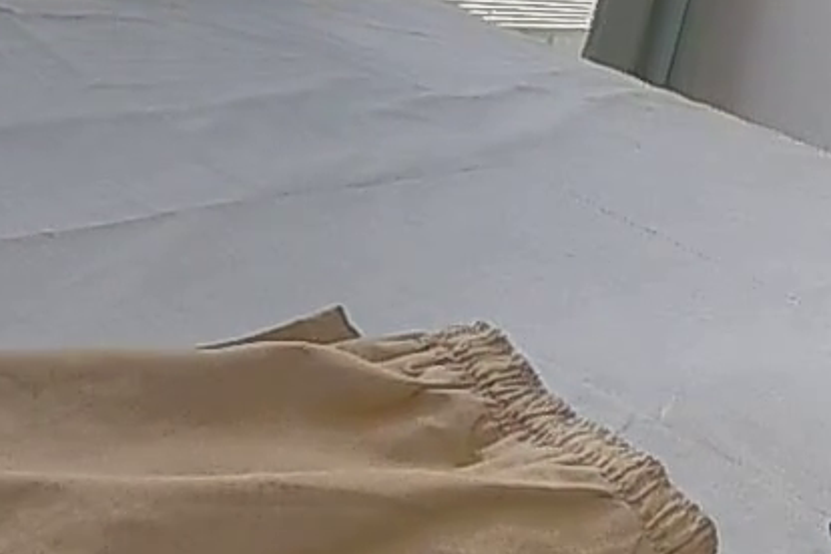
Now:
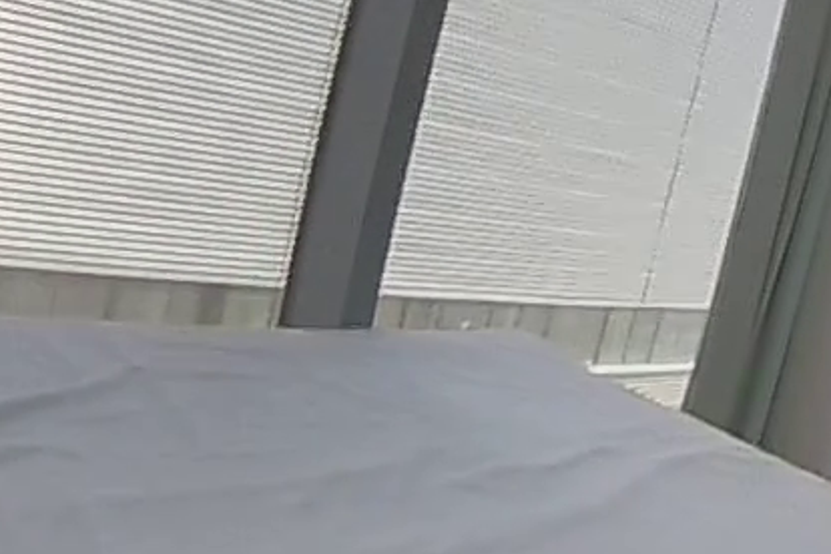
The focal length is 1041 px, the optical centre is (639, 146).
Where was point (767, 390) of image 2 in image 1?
[664, 64]
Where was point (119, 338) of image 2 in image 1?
out of view
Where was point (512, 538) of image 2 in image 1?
[459, 160]
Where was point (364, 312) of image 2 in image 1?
out of view
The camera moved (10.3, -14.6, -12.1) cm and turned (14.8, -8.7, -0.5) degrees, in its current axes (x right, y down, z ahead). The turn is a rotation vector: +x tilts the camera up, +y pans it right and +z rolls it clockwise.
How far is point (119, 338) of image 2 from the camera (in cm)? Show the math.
Match in image 1: out of view, so can't triangulate
Depth by eye ≈ 122.1 cm
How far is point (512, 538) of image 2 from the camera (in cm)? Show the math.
Match in image 1: (459, 160)
Lens distortion: too large to triangulate
Depth by eye ≈ 97.5 cm
